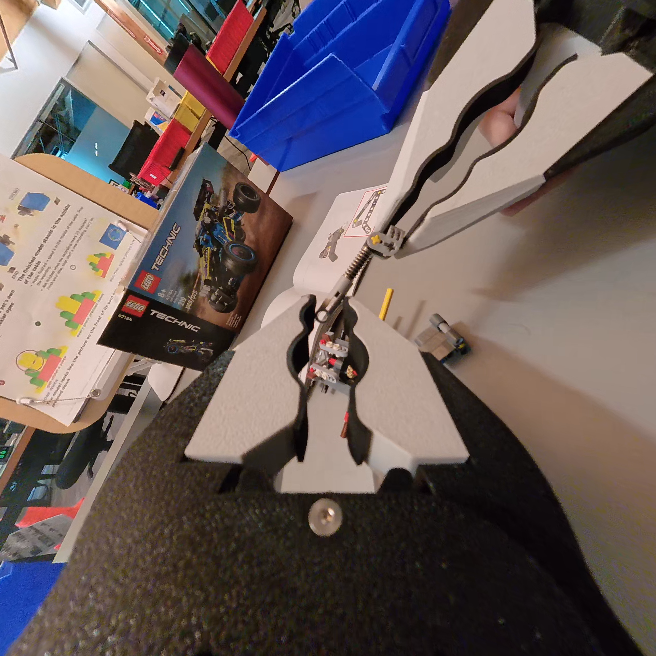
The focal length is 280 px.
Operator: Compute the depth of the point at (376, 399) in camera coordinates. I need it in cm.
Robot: I'd estimate 7.8 centimetres.
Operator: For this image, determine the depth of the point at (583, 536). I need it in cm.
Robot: 11.9 centimetres, roughly.
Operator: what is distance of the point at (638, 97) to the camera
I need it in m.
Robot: That's 0.096 metres.
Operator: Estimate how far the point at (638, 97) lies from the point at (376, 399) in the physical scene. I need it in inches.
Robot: Roughly 5.5 inches in a straight line.
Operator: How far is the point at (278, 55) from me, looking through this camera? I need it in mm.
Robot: Depth: 478 millimetres.
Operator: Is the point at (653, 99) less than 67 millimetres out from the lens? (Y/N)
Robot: N
